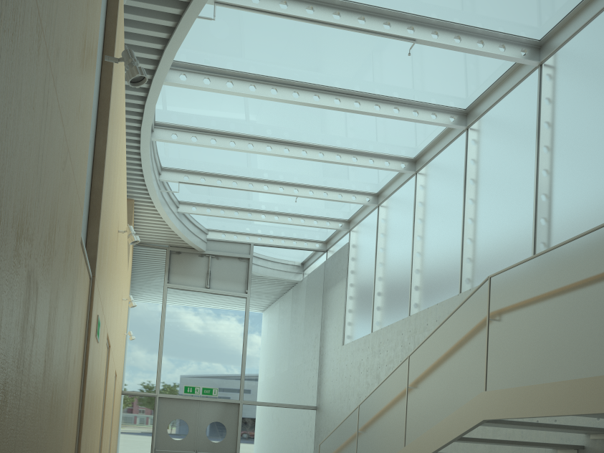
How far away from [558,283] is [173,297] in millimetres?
11397

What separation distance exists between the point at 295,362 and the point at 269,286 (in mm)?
1991

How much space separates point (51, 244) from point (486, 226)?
24.5ft

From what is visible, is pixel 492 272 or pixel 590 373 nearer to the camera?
pixel 590 373

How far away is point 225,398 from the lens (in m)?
14.2

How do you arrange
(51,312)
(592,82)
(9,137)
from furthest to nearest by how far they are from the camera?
(592,82), (51,312), (9,137)

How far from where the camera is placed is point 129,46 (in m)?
7.63

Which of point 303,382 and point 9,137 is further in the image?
point 303,382

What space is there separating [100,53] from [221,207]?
31.8 feet

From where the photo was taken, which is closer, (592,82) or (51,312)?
(51,312)

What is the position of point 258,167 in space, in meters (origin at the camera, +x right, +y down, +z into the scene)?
(-0.79, -1.00, 11.85)

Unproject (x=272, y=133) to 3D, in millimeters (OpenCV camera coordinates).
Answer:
(-466, -1398, 10601)

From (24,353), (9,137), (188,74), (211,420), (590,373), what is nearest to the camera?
(9,137)

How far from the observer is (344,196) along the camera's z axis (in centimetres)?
1283

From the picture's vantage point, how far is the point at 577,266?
169 inches

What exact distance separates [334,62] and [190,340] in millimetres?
7961

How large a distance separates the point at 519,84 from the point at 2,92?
828 cm

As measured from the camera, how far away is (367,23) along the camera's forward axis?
305 inches

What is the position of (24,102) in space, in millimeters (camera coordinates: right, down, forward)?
(-615, -257, 1494)

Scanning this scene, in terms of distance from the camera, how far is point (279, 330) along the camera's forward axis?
1509 centimetres

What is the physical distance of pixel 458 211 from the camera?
9564 mm

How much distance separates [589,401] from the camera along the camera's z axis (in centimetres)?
380

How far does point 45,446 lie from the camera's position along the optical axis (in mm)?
2011
